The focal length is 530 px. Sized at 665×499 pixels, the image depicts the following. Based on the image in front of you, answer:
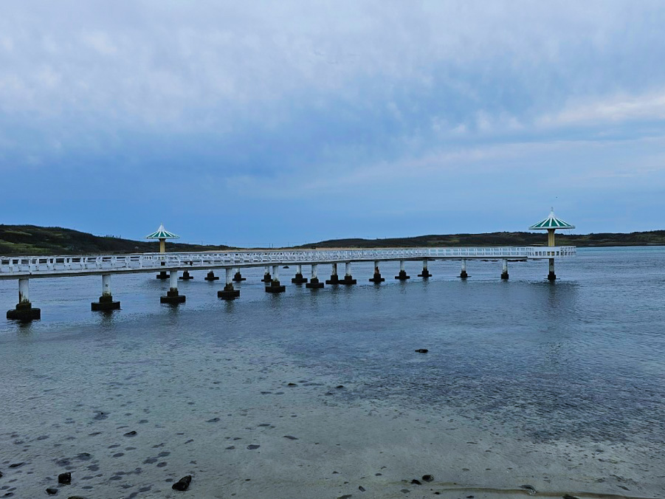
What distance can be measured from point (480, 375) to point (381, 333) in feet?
30.1

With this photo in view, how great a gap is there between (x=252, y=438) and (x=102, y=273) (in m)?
27.9

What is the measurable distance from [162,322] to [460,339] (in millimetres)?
16335

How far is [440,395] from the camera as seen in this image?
541 inches

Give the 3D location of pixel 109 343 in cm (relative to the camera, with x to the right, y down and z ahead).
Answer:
(-942, 400, 2299)

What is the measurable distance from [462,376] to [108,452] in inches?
388

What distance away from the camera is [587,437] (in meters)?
10.4

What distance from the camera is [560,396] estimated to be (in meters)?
13.4

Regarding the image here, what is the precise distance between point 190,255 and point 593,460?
121ft

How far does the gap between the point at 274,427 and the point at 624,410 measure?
8.16m

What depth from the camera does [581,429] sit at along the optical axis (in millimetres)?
10815

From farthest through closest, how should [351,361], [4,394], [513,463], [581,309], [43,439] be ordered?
[581,309] → [351,361] → [4,394] → [43,439] → [513,463]

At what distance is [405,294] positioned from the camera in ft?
148

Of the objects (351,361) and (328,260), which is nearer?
(351,361)

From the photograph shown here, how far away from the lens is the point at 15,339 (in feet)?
80.3

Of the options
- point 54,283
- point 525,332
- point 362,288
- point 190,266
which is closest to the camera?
point 525,332

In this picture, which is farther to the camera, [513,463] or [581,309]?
[581,309]

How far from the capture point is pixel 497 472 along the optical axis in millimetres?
8777

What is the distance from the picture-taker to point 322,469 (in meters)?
9.11

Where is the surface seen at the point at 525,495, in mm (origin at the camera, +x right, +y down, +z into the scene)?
(2939, 3739, 7885)

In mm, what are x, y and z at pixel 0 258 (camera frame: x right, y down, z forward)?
(-18924, 537, 31286)

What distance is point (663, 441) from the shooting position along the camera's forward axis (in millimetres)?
10095

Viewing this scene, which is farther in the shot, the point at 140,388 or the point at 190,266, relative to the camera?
the point at 190,266
